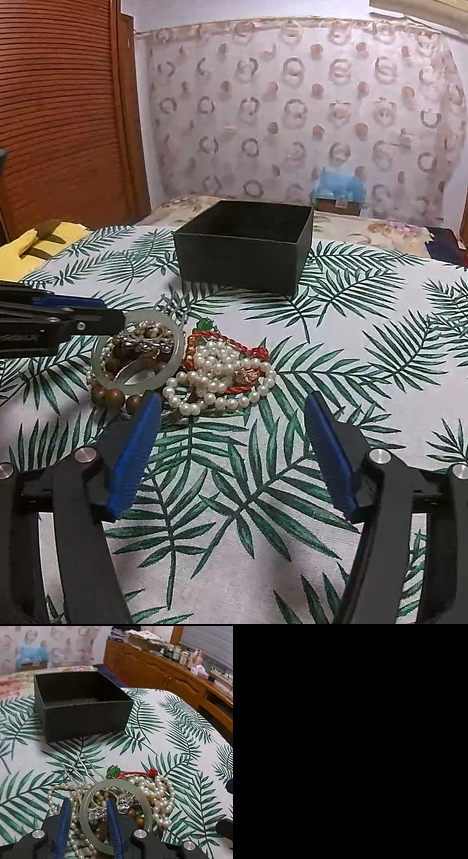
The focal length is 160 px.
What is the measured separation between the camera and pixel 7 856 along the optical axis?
0.05m

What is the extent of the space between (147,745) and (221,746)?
0.22m

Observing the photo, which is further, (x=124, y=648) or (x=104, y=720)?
(x=124, y=648)

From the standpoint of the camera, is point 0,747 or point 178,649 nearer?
point 0,747

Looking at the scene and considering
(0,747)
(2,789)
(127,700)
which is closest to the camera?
(2,789)

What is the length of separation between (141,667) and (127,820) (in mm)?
1803

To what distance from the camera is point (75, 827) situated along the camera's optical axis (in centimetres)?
13.5

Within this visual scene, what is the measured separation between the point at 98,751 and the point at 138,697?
0.712ft

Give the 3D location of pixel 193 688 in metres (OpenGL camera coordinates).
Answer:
(0.663, 0.463, -1.229)

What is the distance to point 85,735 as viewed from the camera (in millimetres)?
234

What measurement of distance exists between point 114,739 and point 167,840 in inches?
6.27

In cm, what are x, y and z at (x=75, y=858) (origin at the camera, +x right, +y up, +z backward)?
(-3.3, -10.3, -11.6)

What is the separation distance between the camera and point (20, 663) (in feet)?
4.85

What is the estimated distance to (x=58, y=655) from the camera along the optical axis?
176.6cm

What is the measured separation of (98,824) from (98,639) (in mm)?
2319

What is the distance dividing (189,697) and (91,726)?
1301 mm

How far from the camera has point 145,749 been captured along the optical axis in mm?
250

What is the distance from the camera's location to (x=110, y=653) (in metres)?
2.00

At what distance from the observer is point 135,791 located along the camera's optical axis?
15.7 cm

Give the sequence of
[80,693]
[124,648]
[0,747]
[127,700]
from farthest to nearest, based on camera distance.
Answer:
[124,648] → [80,693] → [127,700] → [0,747]

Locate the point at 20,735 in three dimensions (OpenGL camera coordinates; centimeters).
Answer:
(-13.8, 1.4, -21.0)

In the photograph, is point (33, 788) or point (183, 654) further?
point (183, 654)

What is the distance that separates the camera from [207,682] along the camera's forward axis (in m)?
1.21
